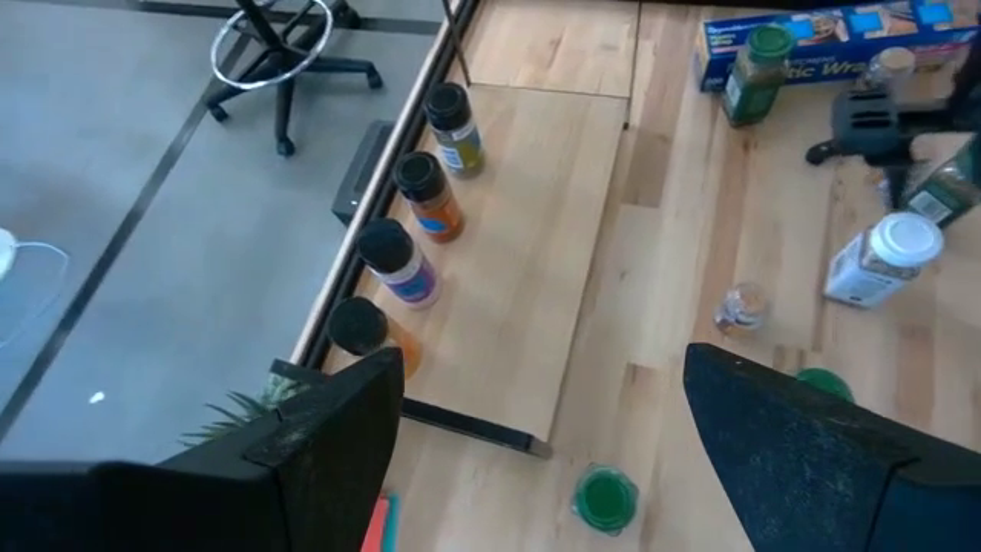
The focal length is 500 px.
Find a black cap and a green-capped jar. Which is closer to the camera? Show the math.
Black cap: at (383, 243), depth ≈ 41.6 cm
Green-capped jar: at (761, 66), depth ≈ 49.9 cm
Depths: 41.6 < 49.9
Closer: black cap
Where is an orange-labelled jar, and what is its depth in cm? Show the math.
Position in the image: (420, 178)
Endpoints: (411, 206), (449, 187)
Apparent size = sqrt((449 - 411)^2 + (206 - 187)^2) = 42 px
True size ≈ 4.0 cm
Depth = focal length * true size / apparent size = 500 * 4.0 / 42 = 47.6 cm
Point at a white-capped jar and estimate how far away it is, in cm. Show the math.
Position in the image: (880, 261)
Endpoints: (830, 298), (931, 222)
Apparent size = sqrt((931 - 830)^2 + (298 - 222)^2) = 126 px
True size ≈ 11.0 cm
Depth = focal length * true size / apparent size = 500 * 11.0 / 126 = 43.7 cm
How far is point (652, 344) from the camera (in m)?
0.500
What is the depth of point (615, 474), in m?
0.361
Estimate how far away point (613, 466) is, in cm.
46.1
